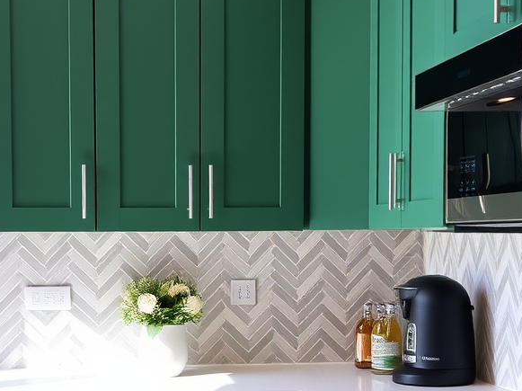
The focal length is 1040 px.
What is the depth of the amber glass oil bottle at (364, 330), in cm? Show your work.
Endpoints: (365, 303), (361, 368)
True span ≈ 22.7 cm
Span in the image = sqrt((365 - 361)^2 + (368 - 303)^2) = 65 px
Distance from the camera = focal length * true span / span in the image = 1040 * 22.7 / 65 = 363.2 cm
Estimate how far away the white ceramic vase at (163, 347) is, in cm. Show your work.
Endpoints: (167, 325), (167, 376)
True span ≈ 17.2 cm
Span in the image = 376 - 325 = 51 px
Distance from the camera = focal length * true span / span in the image = 1040 * 17.2 / 51 = 350.7 cm
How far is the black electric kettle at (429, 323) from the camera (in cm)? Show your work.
Endpoints: (434, 274), (434, 385)
True span ≈ 33.6 cm
Span in the image = 385 - 274 = 111 px
Distance from the camera = focal length * true span / span in the image = 1040 * 33.6 / 111 = 314.8 cm
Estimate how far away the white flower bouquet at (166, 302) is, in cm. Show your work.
Endpoints: (121, 305), (203, 305)
True span ≈ 28.0 cm
Span in the image = 203 - 121 = 82 px
Distance from the camera = focal length * true span / span in the image = 1040 * 28.0 / 82 = 355.1 cm
